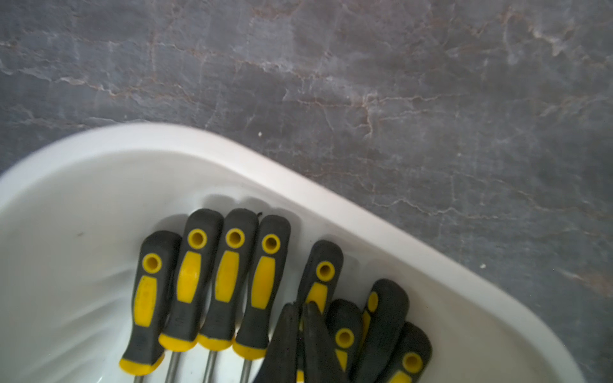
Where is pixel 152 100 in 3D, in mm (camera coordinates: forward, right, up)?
(112, -77, 44)

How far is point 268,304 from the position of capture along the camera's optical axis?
0.098m

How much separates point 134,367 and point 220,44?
151 millimetres

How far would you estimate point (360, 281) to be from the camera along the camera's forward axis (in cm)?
10.4

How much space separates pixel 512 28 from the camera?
0.383ft

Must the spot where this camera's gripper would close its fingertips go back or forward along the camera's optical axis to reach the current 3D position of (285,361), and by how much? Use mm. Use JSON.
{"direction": "back", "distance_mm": 32}

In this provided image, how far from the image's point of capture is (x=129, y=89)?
0.112m

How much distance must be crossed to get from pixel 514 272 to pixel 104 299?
0.663 feet

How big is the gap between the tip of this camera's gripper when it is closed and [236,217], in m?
0.049

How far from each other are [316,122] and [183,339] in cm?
11.6

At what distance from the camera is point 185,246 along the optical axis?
9.4cm

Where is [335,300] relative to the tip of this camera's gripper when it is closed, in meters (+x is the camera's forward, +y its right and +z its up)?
(0.008, 0.016, 0.001)

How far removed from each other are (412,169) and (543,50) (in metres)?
0.095

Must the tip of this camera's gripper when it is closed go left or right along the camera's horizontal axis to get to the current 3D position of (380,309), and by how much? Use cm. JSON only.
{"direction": "right", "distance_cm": 3.5}

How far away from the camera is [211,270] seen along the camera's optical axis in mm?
99

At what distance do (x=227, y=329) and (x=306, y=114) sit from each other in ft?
0.346

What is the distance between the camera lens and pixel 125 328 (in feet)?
0.341

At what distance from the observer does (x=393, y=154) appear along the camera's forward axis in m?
0.115

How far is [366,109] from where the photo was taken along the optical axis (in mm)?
115

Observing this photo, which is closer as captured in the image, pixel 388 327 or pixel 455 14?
pixel 388 327

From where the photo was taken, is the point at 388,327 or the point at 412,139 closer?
the point at 388,327

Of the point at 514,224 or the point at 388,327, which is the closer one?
the point at 388,327

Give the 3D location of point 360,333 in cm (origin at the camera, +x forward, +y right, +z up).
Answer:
(9.7, 2.7, -6.0)

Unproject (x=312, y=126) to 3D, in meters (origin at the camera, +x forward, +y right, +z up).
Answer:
(0.114, 0.006, 0.032)

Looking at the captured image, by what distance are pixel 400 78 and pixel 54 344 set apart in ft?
0.608
